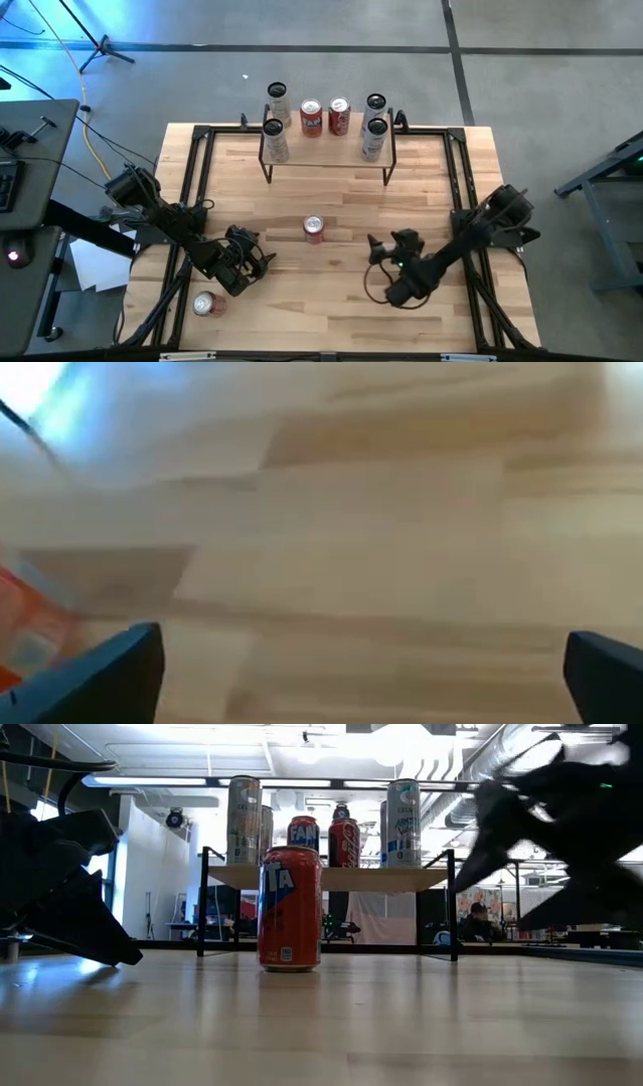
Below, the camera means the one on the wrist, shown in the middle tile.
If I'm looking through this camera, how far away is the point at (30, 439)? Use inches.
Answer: 16 in, roughly.
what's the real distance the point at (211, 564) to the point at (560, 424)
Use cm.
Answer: 16 cm
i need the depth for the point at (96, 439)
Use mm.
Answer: Looks like 371 mm.
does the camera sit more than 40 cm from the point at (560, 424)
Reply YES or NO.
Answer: NO
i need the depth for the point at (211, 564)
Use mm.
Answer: 248 mm.
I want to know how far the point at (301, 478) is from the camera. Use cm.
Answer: That's 26 cm.
